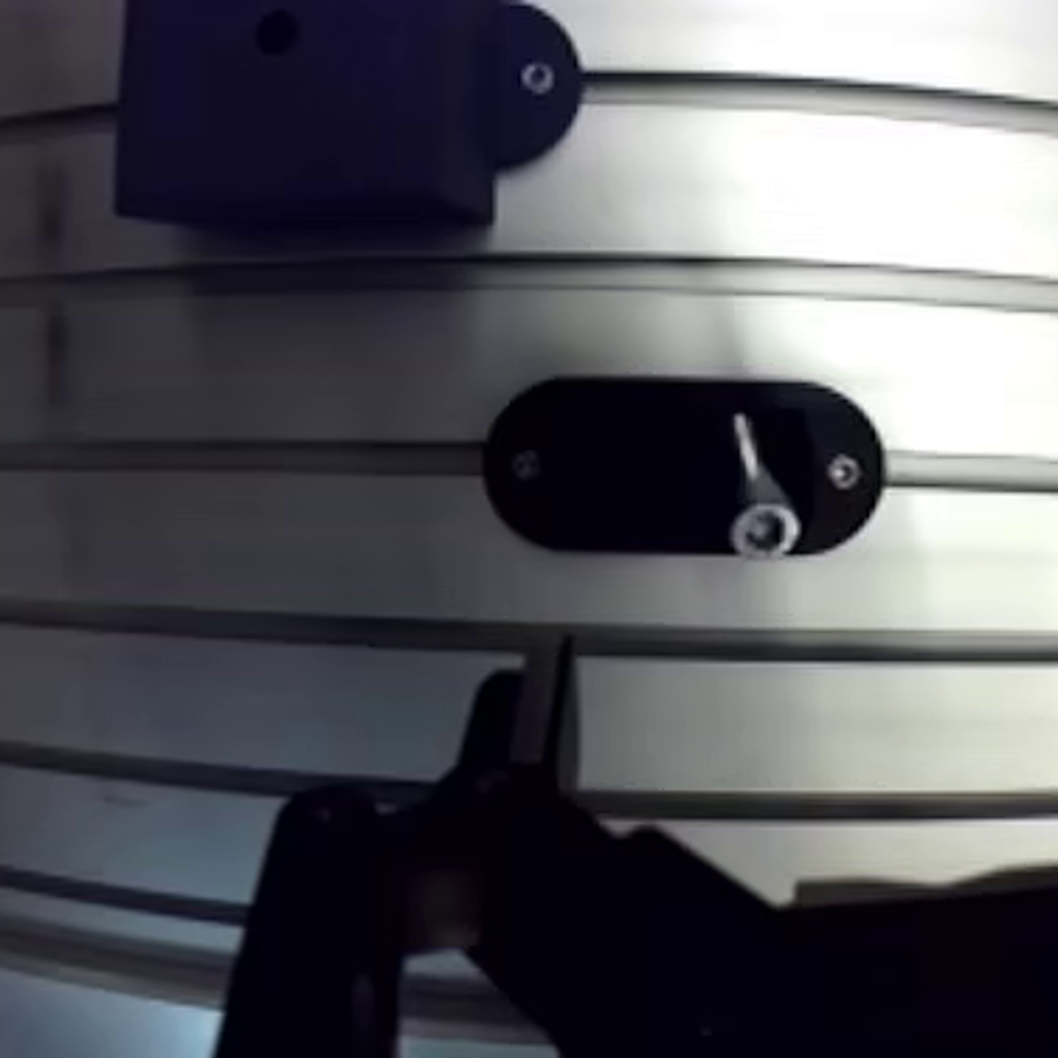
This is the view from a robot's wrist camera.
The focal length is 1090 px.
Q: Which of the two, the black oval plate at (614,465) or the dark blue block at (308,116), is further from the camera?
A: That would be the black oval plate.
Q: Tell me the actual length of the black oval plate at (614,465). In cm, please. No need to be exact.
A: close to 10 centimetres
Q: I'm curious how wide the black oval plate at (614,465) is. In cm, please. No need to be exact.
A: Probably around 4 centimetres.
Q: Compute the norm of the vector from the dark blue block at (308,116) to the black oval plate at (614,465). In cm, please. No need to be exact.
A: The distance is about 12 centimetres.
